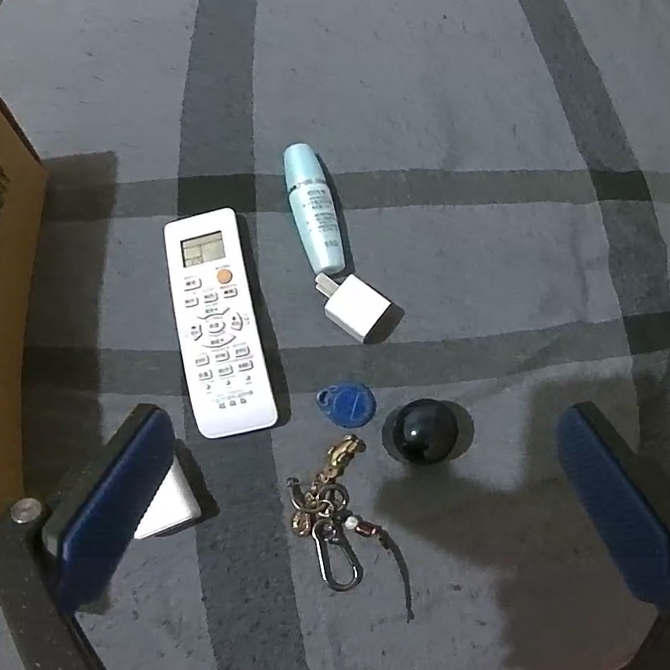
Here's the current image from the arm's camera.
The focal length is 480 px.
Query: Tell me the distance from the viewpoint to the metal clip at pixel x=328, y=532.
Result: 243 millimetres
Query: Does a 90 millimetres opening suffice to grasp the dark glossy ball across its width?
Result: Yes
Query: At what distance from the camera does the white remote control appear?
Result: 255 millimetres
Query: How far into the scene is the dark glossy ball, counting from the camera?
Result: 243 millimetres
